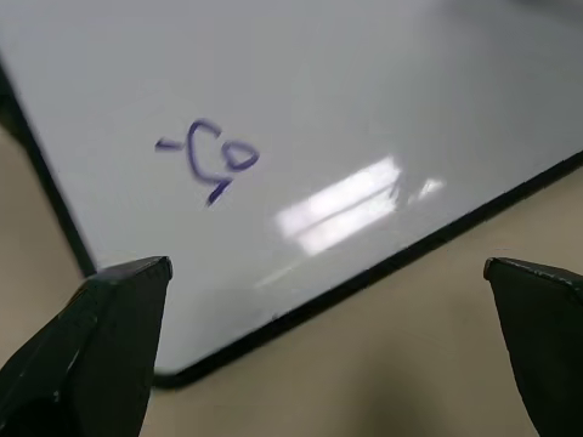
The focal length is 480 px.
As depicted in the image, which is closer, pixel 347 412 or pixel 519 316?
pixel 519 316

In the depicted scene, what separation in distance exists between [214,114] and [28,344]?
11.1 centimetres

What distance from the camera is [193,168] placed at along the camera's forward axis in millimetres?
156

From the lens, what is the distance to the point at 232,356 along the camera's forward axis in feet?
0.45

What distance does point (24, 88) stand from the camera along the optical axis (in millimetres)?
158

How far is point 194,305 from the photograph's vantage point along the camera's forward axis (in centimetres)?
14.2

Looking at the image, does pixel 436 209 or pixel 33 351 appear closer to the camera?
pixel 33 351

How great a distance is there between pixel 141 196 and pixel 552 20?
0.18 metres

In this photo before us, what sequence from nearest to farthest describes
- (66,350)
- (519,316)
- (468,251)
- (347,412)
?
(66,350) < (519,316) < (347,412) < (468,251)

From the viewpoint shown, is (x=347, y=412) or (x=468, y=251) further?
(x=468, y=251)

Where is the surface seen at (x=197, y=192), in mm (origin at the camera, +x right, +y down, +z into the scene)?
(-30, -8, 153)

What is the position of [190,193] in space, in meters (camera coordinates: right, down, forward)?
(-0.032, -0.008, 0.153)

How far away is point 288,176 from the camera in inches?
6.27

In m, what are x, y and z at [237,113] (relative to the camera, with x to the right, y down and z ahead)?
(-0.018, -0.036, 0.164)

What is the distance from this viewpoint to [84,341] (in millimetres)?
64

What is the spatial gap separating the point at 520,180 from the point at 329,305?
8.4 centimetres

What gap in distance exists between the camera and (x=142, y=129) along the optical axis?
158 mm

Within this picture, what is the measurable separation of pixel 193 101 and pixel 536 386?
13.0 centimetres

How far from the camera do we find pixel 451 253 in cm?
15.8

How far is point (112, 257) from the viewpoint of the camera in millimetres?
144

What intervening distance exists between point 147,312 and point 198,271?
0.06m

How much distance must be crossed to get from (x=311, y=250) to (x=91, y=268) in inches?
2.63

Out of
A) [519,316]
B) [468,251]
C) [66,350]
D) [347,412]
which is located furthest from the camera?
[468,251]
